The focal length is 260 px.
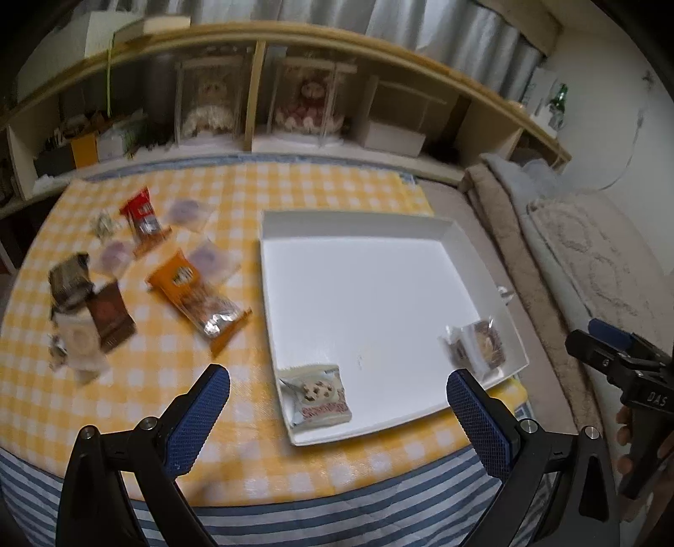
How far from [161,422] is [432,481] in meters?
0.297

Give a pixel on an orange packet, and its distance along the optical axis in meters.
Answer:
(192,290), 0.286 meters

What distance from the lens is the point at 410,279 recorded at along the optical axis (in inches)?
16.11

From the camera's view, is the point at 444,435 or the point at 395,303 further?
the point at 395,303

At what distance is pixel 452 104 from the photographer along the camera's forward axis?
666 millimetres

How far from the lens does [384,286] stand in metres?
0.390

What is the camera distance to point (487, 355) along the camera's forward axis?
1.034ft

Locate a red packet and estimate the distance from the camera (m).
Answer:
[140,214], 0.323 m

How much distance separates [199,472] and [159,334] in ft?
0.529

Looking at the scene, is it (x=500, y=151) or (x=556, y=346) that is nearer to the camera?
(x=556, y=346)

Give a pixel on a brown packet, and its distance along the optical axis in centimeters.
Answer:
(110, 316), 23.9 centimeters

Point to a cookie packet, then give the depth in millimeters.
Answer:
(318, 393), 262 millimeters

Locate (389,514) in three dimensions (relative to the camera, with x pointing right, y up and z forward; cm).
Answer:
(5.6, -23.2, 21.5)

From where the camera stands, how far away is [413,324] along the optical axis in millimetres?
364

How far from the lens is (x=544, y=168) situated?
56.4 cm

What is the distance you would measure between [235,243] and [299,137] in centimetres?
34.8

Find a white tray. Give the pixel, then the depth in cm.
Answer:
[371,235], 43.5 cm

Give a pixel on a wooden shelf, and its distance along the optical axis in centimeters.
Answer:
(255,98), 39.6 centimeters

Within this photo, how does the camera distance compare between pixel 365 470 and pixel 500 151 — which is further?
pixel 500 151

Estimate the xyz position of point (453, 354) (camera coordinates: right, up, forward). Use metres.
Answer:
(0.161, -0.082, 0.347)

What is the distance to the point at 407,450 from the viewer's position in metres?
0.261

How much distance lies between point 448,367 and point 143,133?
2.742 feet

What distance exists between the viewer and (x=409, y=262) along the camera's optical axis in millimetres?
430
